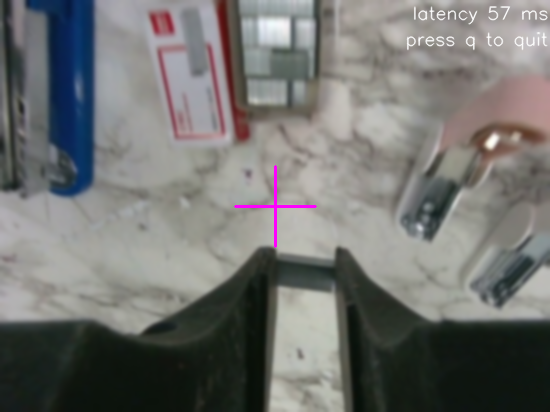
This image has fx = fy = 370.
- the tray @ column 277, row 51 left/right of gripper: left
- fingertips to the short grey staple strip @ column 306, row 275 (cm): 2
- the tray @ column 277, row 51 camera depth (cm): 17
